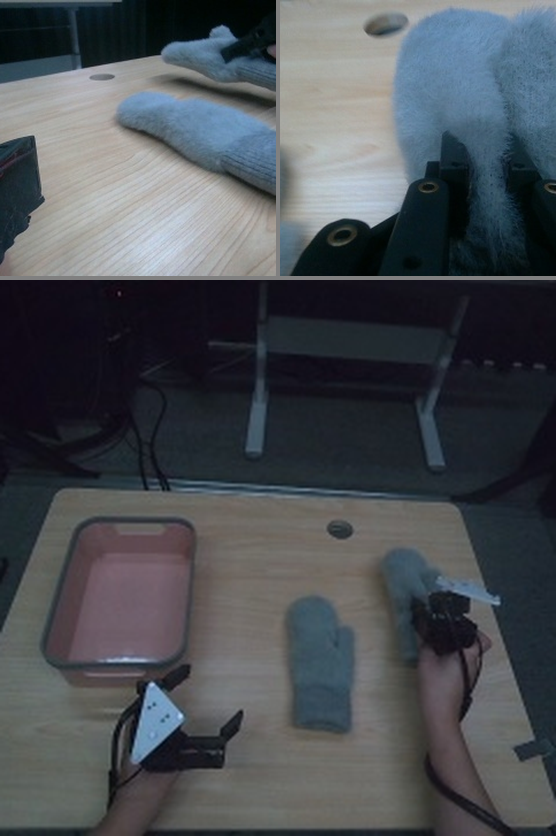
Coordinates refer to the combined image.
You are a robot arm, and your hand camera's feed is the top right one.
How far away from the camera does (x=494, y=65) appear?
0.103 metres

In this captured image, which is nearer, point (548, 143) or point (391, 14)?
point (548, 143)

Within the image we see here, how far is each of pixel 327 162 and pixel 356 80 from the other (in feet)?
0.287

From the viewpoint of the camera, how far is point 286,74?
0.887 feet

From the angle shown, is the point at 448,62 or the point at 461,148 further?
the point at 448,62

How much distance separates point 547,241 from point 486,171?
1.08 inches

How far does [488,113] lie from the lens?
87 mm

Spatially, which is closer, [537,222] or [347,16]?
[537,222]

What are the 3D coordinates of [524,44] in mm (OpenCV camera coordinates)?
(48, -43, 108)

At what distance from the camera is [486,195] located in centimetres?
7.7

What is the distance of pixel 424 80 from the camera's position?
10.8 cm

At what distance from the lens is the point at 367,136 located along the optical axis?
0.199 m

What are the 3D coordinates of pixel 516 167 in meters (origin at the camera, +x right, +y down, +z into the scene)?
(0.031, 0.009, 0.075)

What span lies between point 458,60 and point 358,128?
0.394ft

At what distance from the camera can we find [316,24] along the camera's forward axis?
1.063 feet

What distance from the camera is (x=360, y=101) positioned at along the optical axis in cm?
22.4

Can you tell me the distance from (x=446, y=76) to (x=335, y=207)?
0.115m

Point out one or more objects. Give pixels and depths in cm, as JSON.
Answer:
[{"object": "fuzzy grey mitten", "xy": [479, 115], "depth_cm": 8.8}]
